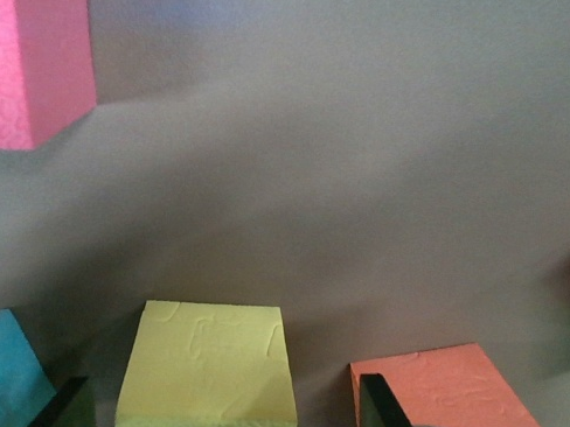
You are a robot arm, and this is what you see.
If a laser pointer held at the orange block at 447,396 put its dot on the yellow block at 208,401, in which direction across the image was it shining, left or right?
left
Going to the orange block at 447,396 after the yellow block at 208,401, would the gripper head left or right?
right
